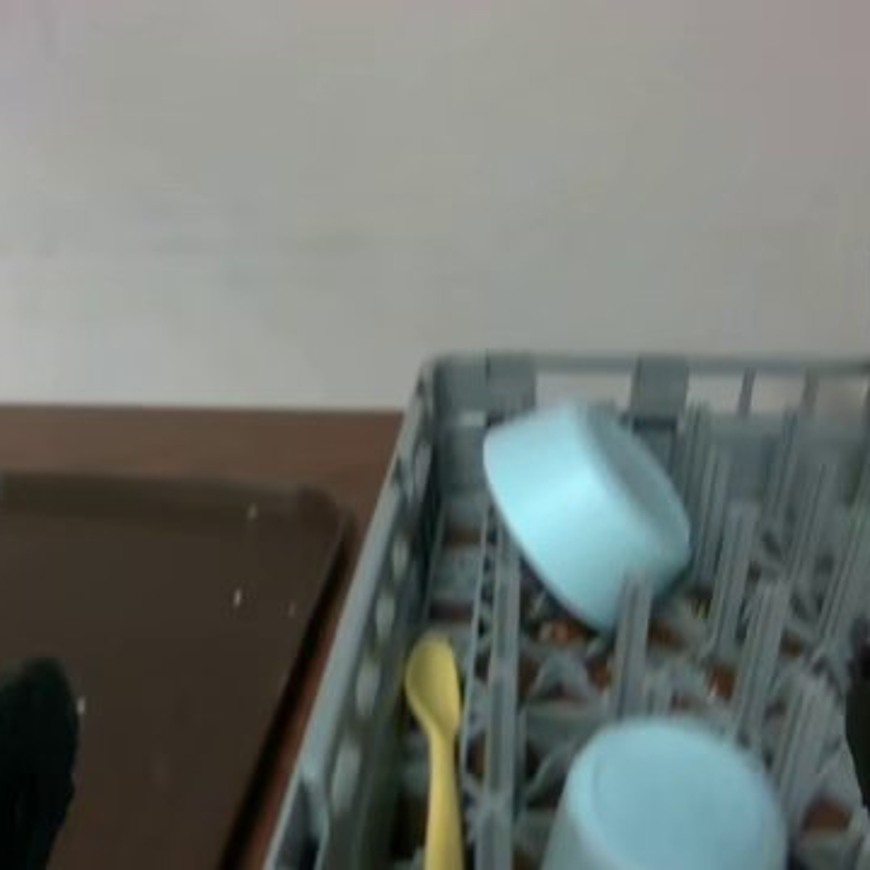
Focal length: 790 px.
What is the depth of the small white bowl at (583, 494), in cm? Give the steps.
Physical size ≈ 9.7 cm
Opposite edges: (524, 416), (642, 581)
Size in the image = √((642 − 524)² + (581 − 416)²) = 203 px
Depth = focal length × physical size ÷ size in the image = 790 × 9.7 ÷ 203 = 37.7 cm
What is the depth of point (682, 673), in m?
0.366
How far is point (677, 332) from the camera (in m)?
0.597
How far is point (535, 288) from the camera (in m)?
0.593
